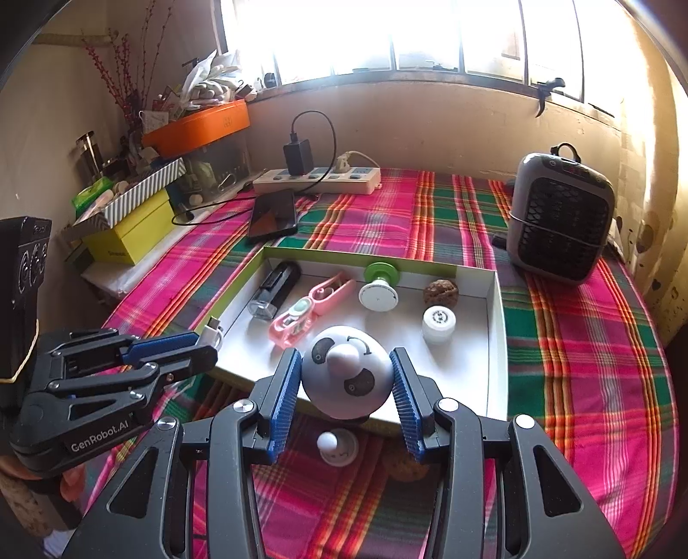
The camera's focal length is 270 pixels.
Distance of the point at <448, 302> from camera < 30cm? yes
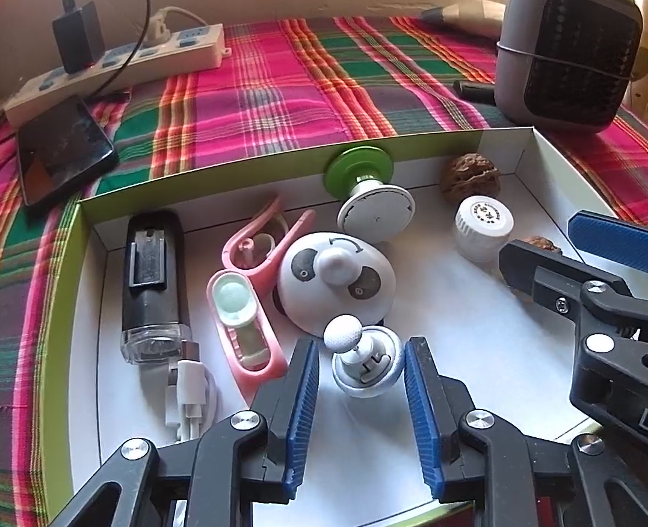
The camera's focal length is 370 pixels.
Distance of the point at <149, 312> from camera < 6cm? no
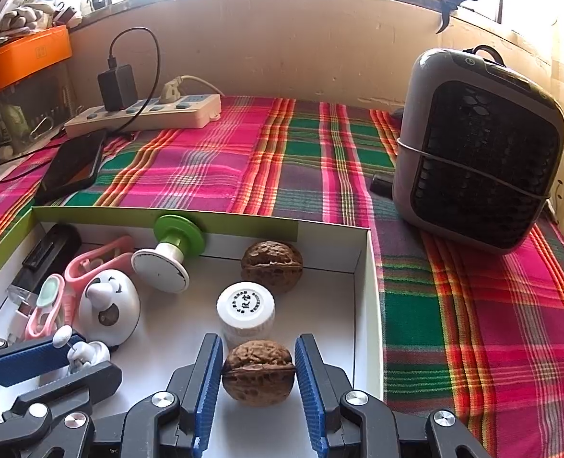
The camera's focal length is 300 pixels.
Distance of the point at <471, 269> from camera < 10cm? no
